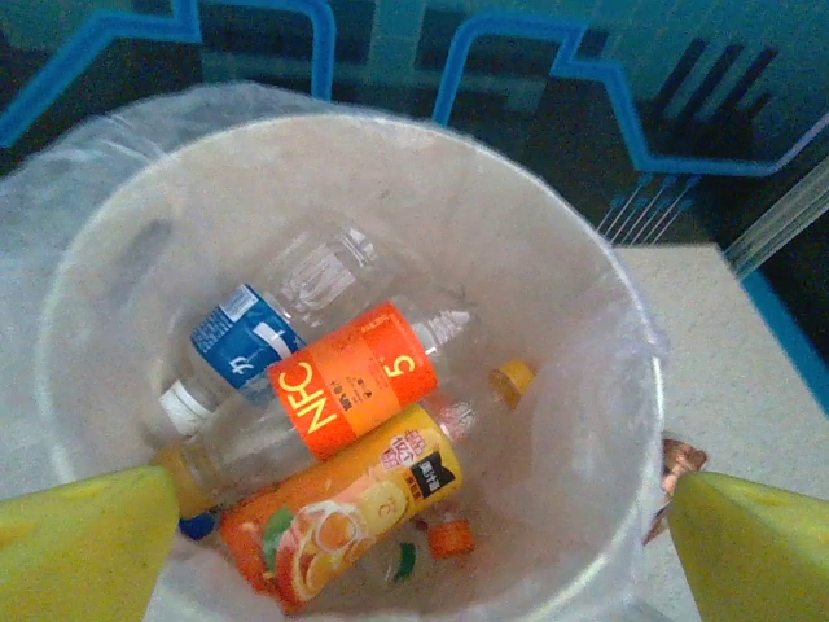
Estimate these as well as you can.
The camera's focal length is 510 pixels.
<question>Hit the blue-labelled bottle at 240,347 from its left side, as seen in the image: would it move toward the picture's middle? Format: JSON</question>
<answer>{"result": "yes"}</answer>
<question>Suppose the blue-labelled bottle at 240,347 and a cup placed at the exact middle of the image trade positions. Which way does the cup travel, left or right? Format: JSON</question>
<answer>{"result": "left"}</answer>
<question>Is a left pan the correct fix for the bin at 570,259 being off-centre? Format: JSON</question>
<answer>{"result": "no"}</answer>
